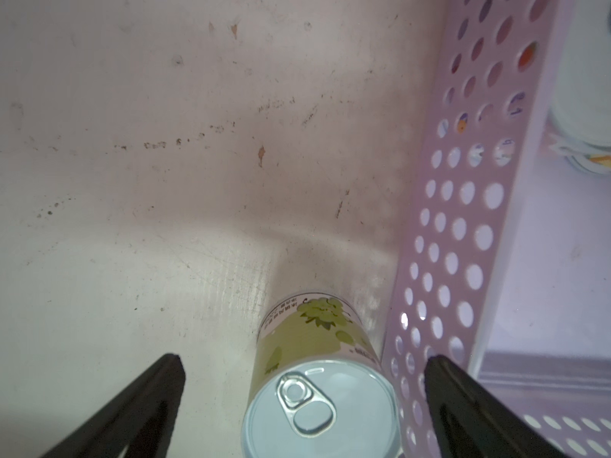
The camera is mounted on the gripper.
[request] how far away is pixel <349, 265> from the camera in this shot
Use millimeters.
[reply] 167 mm, roughly.
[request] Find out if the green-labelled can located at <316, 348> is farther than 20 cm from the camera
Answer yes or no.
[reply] no
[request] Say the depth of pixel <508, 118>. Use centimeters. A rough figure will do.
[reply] Roughly 9 cm from the viewpoint.
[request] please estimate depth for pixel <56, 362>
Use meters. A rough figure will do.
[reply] Close to 0.16 m.
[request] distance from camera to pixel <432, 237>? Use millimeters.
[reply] Pixel <432, 237> sits about 137 mm away.
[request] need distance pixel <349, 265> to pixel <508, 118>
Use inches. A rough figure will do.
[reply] Around 4 in.
